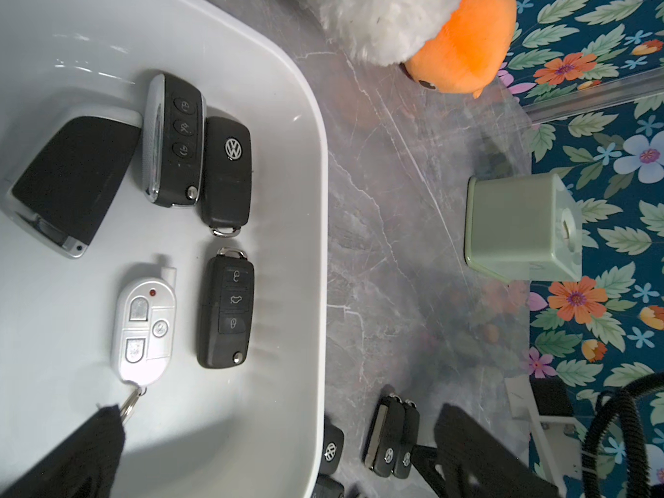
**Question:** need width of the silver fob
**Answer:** 2.9 cm

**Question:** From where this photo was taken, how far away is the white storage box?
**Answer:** 13.4 cm

